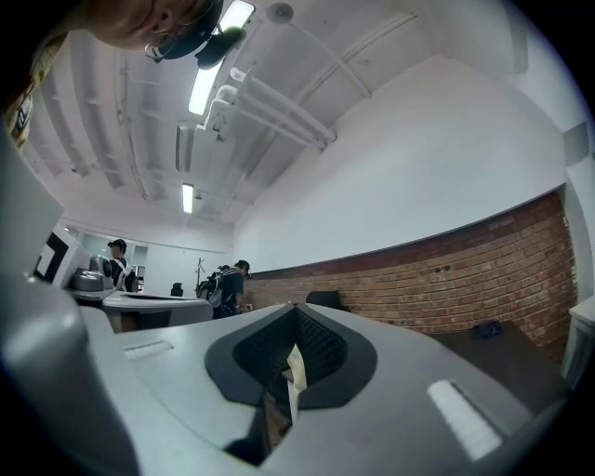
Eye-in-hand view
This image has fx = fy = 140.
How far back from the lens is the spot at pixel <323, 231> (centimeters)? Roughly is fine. Close to 145 centimeters.
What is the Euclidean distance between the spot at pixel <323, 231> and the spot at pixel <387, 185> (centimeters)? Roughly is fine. My estimate is 74 centimeters.
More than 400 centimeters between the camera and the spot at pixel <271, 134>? No.
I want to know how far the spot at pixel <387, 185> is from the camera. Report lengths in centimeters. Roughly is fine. It's roughly 97 centimeters from the lens.
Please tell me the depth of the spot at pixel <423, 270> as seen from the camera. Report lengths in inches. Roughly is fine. Estimated at 31 inches.
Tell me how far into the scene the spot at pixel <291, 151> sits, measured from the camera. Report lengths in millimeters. 1960 millimeters, roughly.
